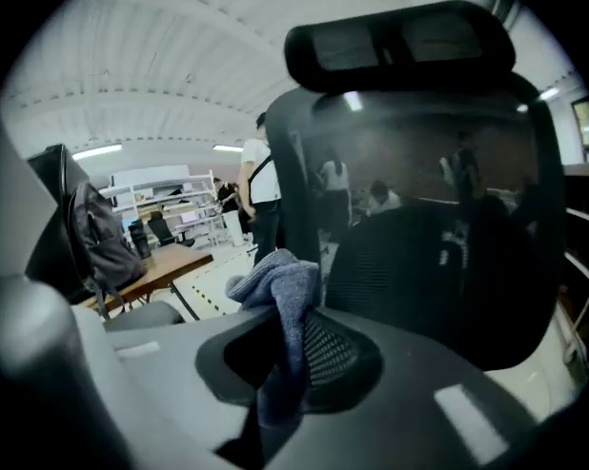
Input: How far off is the blue-grey cloth @ (284, 300) from whoever took this picture? I need it in inches. No need to be exact. Digits only.
Output: 3
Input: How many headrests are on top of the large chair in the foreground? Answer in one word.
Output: One
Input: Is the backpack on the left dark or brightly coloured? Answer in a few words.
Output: Dark
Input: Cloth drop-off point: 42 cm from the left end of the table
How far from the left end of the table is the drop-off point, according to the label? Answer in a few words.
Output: 42 cm
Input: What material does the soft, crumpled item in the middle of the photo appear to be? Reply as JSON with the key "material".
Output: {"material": "fabric"}
